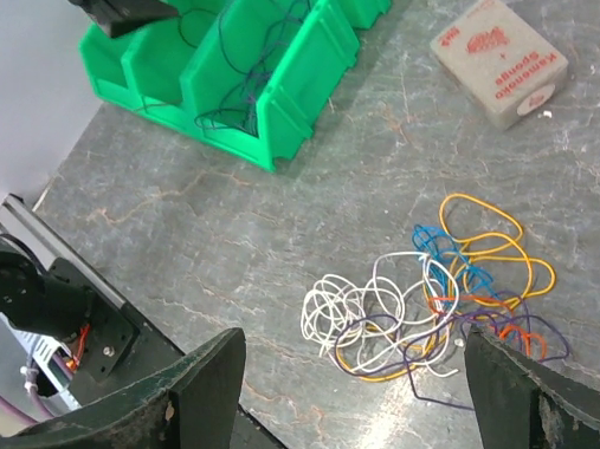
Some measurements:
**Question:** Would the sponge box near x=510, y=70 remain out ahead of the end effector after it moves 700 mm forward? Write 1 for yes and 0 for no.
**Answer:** 0

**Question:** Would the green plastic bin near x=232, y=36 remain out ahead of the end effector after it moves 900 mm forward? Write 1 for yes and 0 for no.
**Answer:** 0

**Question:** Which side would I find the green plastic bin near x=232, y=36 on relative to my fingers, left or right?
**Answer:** Left

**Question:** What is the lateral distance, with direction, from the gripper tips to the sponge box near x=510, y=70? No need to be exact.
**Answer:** Right 5 in

